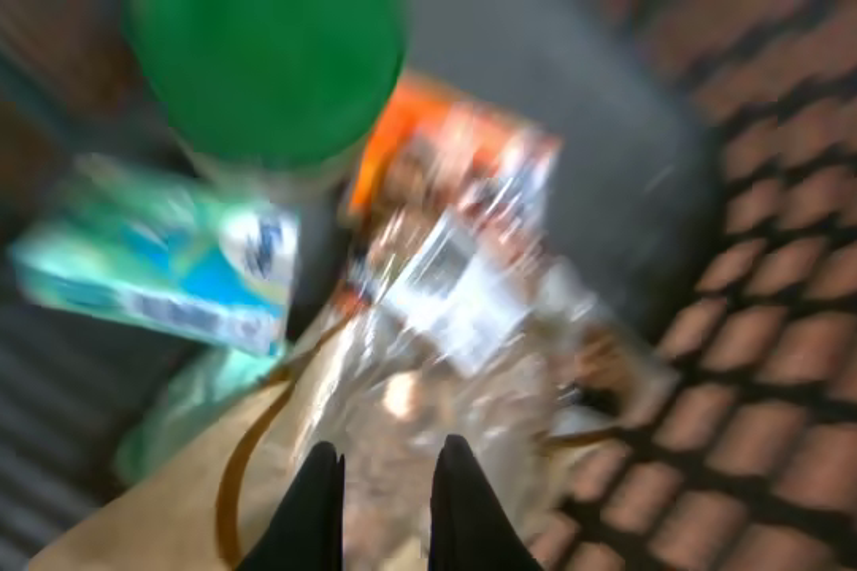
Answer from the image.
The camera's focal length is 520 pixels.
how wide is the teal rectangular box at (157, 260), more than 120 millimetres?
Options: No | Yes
No
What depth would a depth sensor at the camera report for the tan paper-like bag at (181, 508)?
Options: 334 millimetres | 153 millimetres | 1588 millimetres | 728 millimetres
153 millimetres
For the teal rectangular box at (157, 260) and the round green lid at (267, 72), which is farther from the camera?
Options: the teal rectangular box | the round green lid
the teal rectangular box
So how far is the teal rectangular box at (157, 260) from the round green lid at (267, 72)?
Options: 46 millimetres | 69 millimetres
69 millimetres
